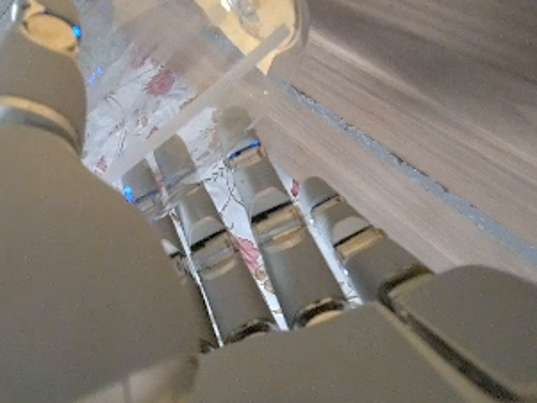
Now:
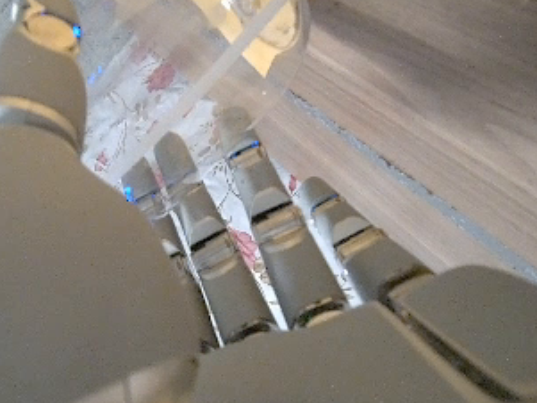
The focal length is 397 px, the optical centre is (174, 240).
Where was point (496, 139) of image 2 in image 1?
[528, 123]
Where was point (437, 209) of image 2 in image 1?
[454, 207]
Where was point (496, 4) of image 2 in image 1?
out of view
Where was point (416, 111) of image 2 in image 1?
[434, 97]
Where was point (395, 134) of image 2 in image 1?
[408, 126]
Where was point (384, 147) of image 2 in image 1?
[395, 141]
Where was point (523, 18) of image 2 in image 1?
out of view
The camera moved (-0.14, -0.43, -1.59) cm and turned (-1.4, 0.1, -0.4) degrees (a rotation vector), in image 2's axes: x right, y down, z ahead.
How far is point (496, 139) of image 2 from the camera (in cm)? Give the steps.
Same point in image 1: (528, 123)
Lens distortion: small, but non-square pixels can throw off triangulation
Depth by eye ~ 15.5 cm
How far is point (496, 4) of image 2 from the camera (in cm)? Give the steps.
Same point in image 1: out of view, so can't triangulate
Depth by eye ~ 11.2 cm
